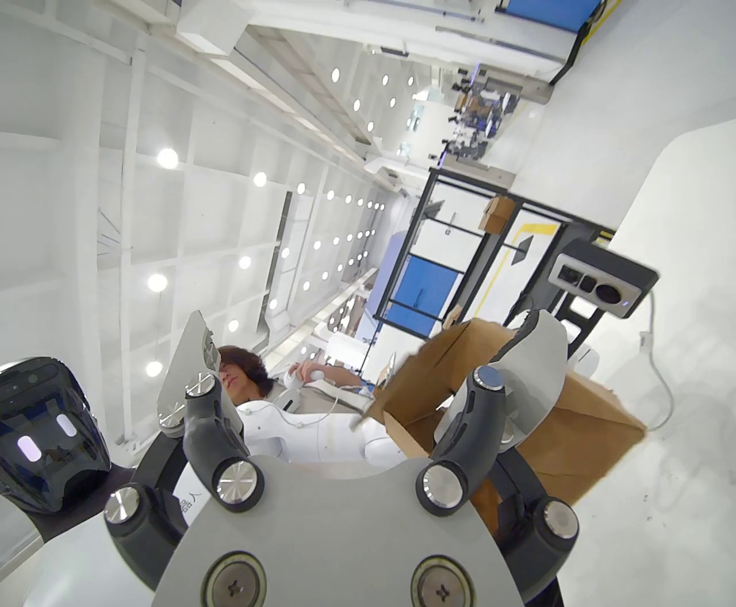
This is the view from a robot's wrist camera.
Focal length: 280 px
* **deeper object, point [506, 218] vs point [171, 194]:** Point [171, 194]
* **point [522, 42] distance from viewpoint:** 2.70 metres
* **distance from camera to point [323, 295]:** 6.44 metres
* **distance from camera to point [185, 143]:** 3.22 metres
